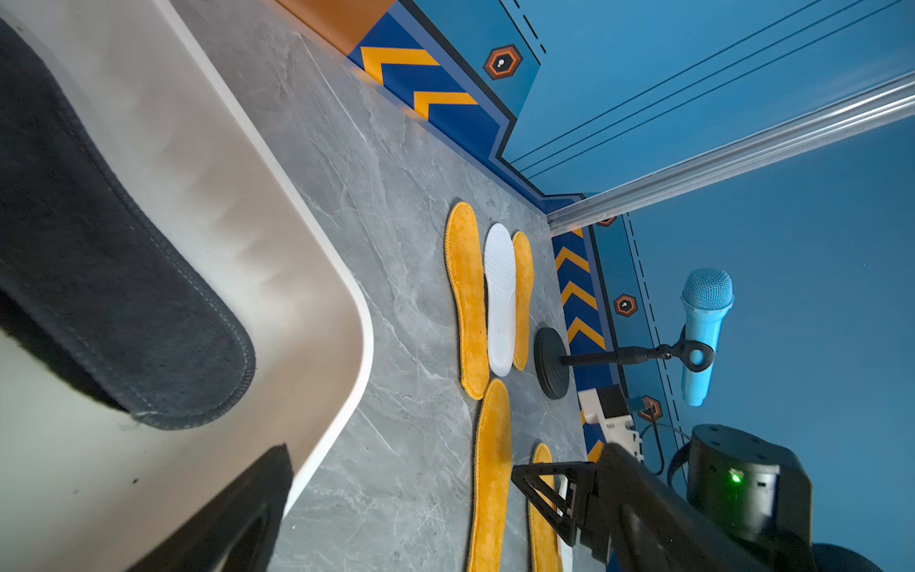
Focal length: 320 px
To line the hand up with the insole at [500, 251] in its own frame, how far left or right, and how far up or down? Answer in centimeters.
Move the gripper 8.2 centimeters right and 9.8 centimeters down.
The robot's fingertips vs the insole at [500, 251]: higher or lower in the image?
In the image, the robot's fingertips appear lower than the insole at [500, 251].
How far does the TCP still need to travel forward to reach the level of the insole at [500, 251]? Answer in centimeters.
Looks like 40.1 centimeters.
